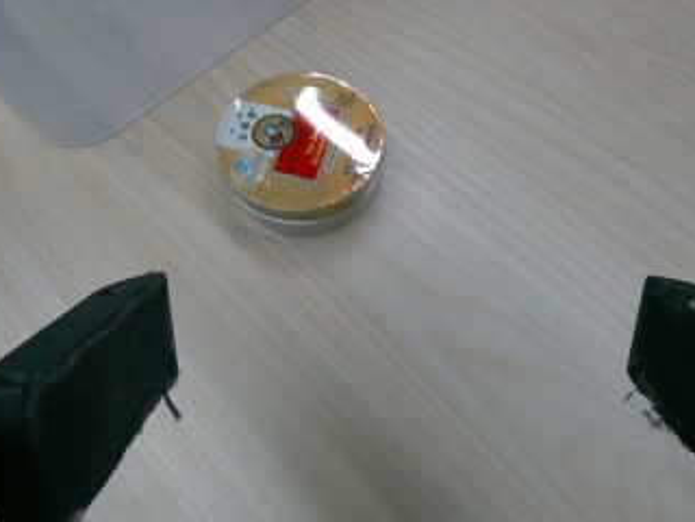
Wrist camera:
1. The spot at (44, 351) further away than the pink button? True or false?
no pink button visible
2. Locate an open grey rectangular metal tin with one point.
can't see any open grey rectangular metal tin
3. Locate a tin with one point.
(298, 151)
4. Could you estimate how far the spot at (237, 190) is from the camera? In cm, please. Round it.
19 centimeters
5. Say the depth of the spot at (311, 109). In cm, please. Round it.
20 centimeters
